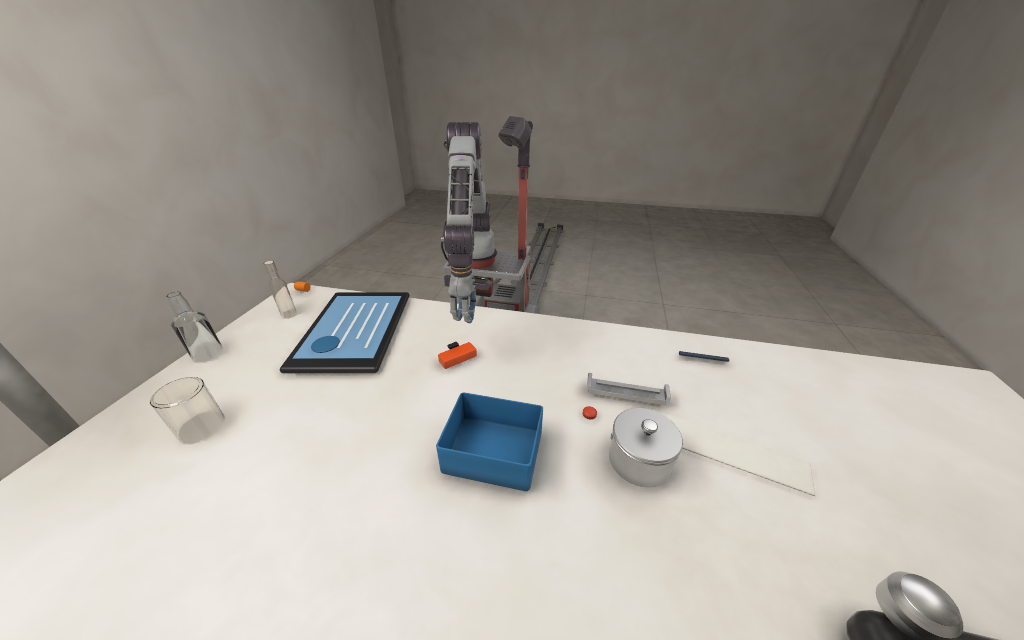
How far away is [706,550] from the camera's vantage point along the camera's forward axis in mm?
773

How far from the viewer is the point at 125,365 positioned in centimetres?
214.7

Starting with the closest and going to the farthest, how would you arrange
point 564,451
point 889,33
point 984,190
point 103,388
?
point 564,451 < point 103,388 < point 984,190 < point 889,33

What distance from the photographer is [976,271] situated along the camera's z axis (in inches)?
98.87

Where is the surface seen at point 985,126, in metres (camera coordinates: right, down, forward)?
(3.199, -1.307, 2.578)

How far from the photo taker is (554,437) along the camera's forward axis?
39.49 inches

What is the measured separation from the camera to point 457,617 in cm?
68.0

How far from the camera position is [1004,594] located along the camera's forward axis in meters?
0.711

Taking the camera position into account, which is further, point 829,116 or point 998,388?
point 829,116

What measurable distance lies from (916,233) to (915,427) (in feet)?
10.028

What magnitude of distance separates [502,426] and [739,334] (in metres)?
2.334

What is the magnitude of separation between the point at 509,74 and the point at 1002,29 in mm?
4017

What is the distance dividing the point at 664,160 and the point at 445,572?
5106mm

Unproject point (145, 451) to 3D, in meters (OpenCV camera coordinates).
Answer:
(-0.927, 0.333, 0.965)

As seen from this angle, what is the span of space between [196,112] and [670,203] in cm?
481.0

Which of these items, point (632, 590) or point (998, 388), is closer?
point (632, 590)

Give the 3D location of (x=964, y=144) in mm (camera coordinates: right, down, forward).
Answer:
(3217, -1248, 2712)

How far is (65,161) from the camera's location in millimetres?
1801

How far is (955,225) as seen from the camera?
270.0 cm

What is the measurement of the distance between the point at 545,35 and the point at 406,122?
207.3 cm

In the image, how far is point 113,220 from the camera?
6.591 feet

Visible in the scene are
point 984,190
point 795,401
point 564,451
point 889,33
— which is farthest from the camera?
point 889,33

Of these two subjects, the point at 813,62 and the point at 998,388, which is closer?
the point at 998,388
